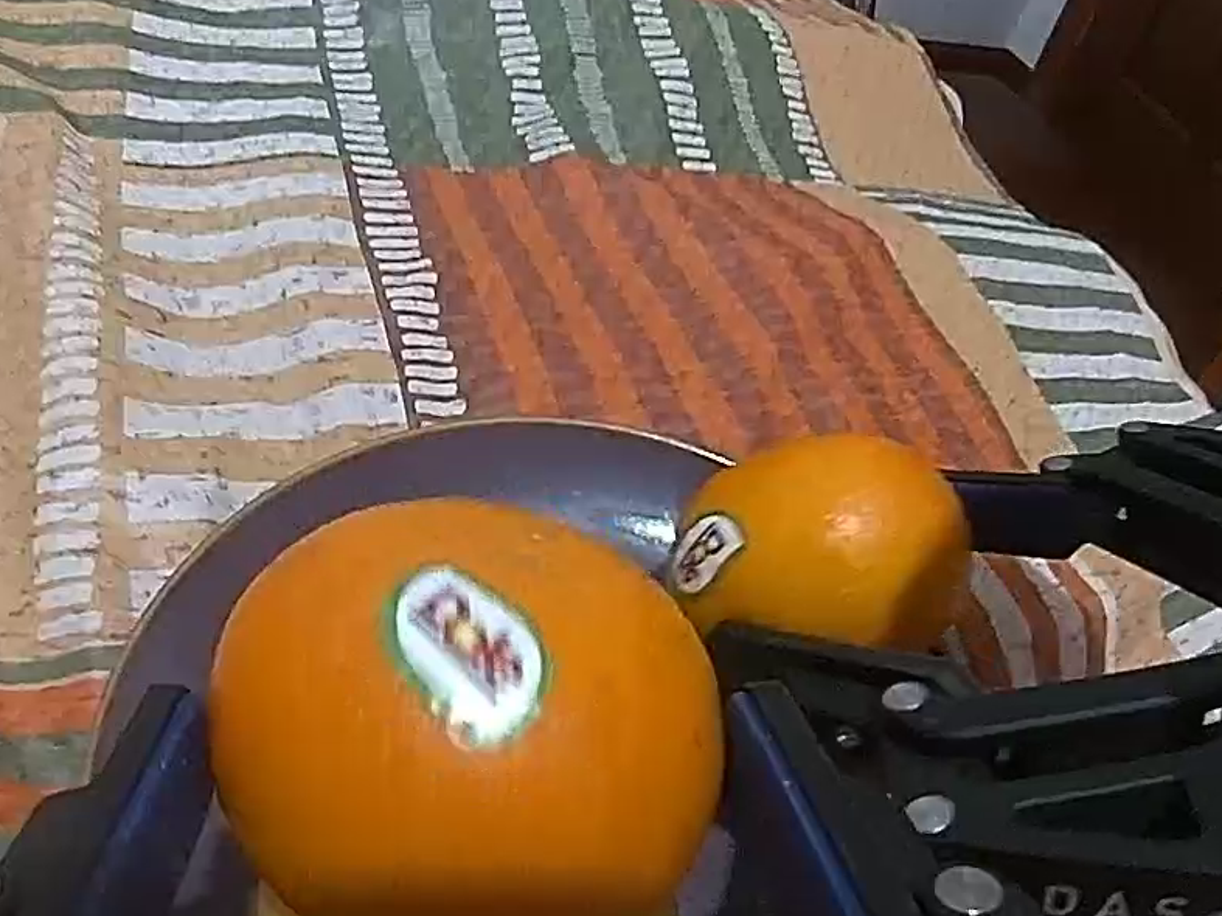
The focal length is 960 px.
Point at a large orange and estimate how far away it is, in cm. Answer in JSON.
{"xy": [465, 716], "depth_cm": 9.4}
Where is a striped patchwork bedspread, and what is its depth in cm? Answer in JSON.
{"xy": [84, 163], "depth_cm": 28.1}
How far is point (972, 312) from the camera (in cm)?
31.2
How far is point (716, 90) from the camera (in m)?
0.38
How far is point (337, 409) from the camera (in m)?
0.25
